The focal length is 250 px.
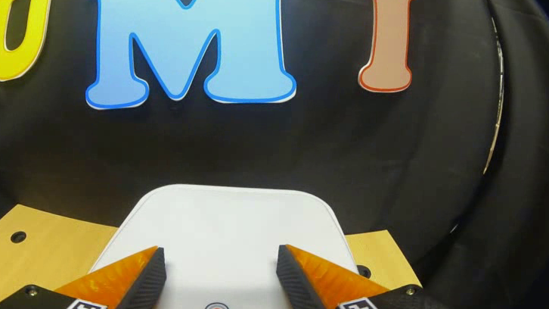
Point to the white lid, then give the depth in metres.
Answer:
(225, 225), 0.207 metres

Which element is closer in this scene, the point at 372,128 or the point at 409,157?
the point at 372,128

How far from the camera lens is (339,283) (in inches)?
4.04

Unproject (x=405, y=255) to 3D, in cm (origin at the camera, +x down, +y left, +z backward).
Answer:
(35.8, -44.3, -63.3)

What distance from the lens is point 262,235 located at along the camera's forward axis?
0.199 metres

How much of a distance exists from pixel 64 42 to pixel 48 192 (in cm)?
42.6

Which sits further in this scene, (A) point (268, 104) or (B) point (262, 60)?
(A) point (268, 104)

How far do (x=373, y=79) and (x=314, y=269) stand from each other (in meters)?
0.398

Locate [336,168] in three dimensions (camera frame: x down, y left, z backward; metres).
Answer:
(0.032, -0.130, -0.487)

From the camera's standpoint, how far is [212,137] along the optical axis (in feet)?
1.289

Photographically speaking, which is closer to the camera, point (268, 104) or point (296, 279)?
point (296, 279)

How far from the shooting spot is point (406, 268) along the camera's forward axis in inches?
18.45

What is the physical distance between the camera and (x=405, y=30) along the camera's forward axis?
0.371 meters

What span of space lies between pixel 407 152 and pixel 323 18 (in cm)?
37.5

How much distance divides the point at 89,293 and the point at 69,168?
18.38 inches

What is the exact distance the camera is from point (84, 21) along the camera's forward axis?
247 mm

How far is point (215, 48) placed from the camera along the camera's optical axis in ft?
1.039

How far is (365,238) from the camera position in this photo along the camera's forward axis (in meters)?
0.585
